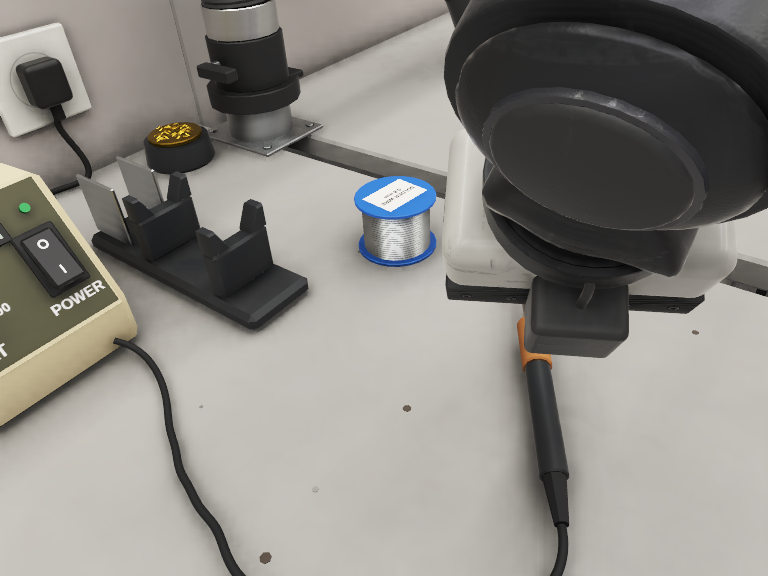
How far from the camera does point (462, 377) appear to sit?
376 mm

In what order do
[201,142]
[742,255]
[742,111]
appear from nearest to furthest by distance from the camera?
[742,111], [742,255], [201,142]

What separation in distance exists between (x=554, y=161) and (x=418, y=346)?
29.0 cm

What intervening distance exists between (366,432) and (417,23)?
87.0cm

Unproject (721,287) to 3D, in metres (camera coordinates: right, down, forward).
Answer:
(0.240, 0.000, 0.430)

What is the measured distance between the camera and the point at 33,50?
0.558 m

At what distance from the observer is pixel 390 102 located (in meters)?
0.746

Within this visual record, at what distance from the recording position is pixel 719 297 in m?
0.422

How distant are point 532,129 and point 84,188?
1.519ft

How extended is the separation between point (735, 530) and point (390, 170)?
1.473 feet

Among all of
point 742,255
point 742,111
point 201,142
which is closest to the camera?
point 742,111

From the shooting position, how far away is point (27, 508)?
12.57 inches

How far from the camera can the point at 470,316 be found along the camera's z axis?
421 mm

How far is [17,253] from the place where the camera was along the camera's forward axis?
1.195ft

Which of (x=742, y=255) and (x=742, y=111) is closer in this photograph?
(x=742, y=111)

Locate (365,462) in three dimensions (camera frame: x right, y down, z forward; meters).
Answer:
(-0.010, 0.095, 0.330)

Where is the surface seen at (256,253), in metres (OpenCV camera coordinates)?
(-0.092, -0.025, 0.437)

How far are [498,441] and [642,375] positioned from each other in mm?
104

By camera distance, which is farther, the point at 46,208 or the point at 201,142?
the point at 201,142

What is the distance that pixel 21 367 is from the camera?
0.357 m

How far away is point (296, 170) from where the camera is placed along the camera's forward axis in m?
0.613

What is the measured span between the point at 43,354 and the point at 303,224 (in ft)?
0.766

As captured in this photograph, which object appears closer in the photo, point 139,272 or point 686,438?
point 686,438
